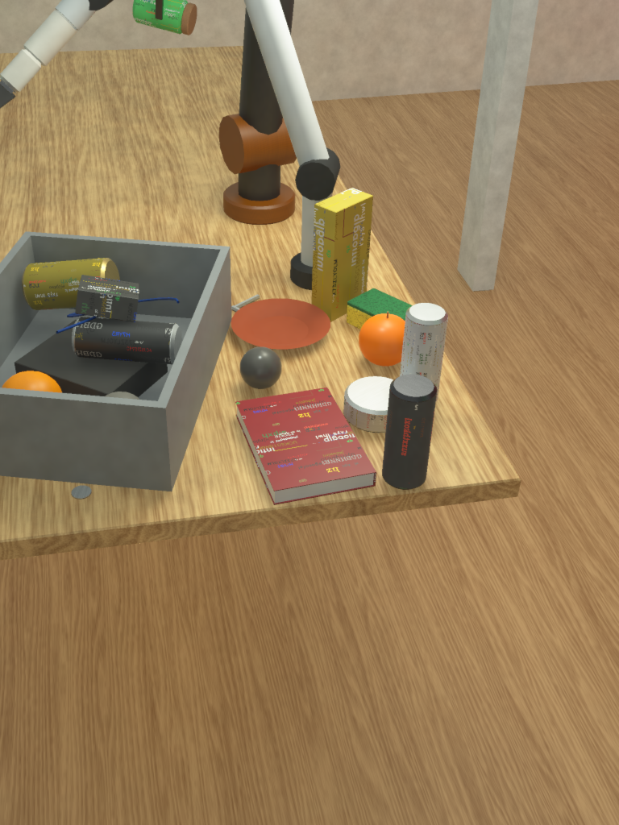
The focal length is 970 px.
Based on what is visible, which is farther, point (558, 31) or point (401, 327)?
point (558, 31)

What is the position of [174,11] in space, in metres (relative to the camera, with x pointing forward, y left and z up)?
(1.864, 0.260, 0.772)

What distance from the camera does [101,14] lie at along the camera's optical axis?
3799 millimetres

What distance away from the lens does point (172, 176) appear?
74.43 inches

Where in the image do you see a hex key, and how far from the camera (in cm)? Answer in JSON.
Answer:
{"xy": [245, 303], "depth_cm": 148.2}

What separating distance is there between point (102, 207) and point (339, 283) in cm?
57.0

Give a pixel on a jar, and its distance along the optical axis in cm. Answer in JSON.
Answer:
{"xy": [172, 15], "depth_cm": 186.6}

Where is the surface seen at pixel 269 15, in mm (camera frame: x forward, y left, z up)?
(1313, 54, 538)

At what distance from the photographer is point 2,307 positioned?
4.316ft

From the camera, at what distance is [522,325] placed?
272.3 centimetres

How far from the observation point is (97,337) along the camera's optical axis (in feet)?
4.07

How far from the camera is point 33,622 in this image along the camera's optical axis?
179.5 centimetres

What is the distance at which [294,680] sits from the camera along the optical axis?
170.3 centimetres

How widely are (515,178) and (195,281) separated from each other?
8.097 feet

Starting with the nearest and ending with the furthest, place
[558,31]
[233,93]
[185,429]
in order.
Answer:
1. [185,429]
2. [233,93]
3. [558,31]

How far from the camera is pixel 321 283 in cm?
143.0

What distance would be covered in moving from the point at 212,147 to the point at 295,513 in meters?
1.14

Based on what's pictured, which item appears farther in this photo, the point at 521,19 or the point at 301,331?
the point at 521,19

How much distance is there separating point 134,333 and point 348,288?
0.36 m
